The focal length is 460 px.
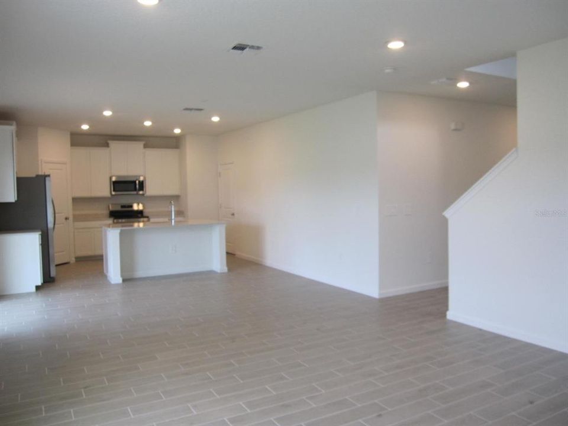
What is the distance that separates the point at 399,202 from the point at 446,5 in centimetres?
321

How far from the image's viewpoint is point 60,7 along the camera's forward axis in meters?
3.09

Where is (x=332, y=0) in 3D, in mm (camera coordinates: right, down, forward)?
(322, -1421, 3049)

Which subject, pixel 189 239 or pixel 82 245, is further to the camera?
pixel 82 245

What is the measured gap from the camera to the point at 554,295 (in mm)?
4008

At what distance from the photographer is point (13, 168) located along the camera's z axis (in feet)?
22.2

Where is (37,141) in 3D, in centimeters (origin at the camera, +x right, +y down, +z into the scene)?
(-468, -136, 866)

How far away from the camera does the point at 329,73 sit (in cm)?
496

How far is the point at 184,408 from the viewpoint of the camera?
9.93 feet

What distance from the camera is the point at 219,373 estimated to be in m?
3.61

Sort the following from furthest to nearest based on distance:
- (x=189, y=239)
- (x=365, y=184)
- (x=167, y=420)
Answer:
(x=189, y=239)
(x=365, y=184)
(x=167, y=420)

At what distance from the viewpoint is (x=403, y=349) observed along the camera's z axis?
406 centimetres

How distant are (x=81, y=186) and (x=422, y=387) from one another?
8790mm

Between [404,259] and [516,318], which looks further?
[404,259]

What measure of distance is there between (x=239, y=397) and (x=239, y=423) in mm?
360

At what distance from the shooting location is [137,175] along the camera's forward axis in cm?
1044

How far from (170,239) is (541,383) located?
5.96m

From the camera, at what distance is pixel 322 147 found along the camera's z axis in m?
6.94

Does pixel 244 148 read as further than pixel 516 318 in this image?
Yes

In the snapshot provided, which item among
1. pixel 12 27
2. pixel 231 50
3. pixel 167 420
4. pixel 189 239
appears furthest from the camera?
pixel 189 239

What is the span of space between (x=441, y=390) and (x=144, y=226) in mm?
5434

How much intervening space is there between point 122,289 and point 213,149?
4635 millimetres

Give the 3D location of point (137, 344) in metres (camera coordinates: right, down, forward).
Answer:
(-1.39, 1.24, 4.32)
